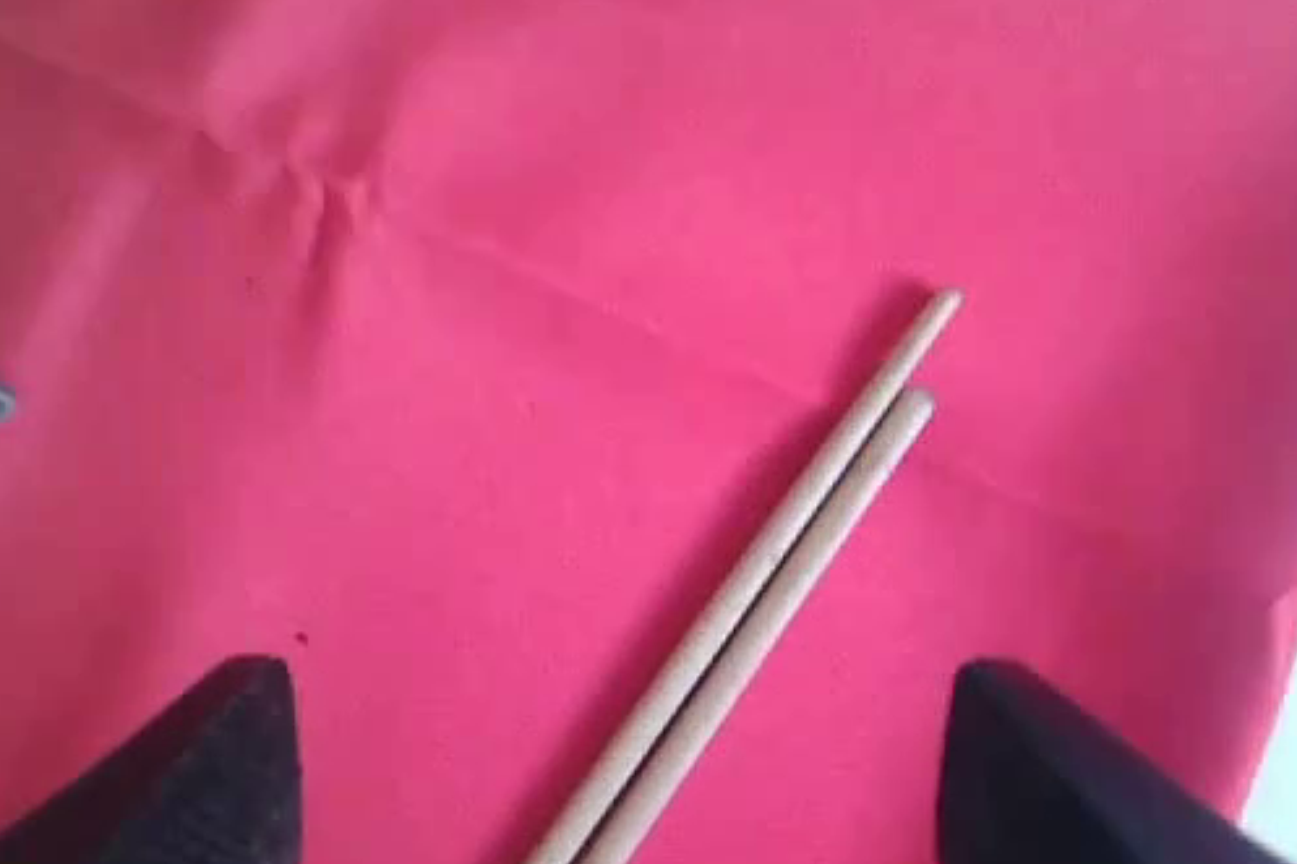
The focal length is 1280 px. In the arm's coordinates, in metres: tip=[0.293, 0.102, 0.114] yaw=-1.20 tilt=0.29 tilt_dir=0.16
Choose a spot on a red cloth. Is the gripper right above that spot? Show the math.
Red cloth: pixel (426, 202)
Spot straight below the gripper: (568, 520)
Gap right in the picture ≈ -0.028 m
Gap up in the picture ≈ 0.060 m
Picture right, in the arm's axes = (cos(yaw), sin(yaw)) = (cos(-1.20), sin(-1.20)) = (0.362, -0.932)
Picture up, in the arm's axes = (-sin(yaw), cos(yaw)) = (0.932, 0.362)
Move = gap right * picture right + gap up * picture up = -0.028 * (0.362, -0.932) + 0.060 * (0.932, 0.362) = (0.046, 0.048) m
New position = tip + move = (0.293, 0.102) + (0.046, 0.048) = (0.339, 0.150) m
Length of the move = sqrt(0.046^2 + 0.048^2) = 0.066 m
Lined up (within 0.02 m)? 0.066 >= 0.02, so no
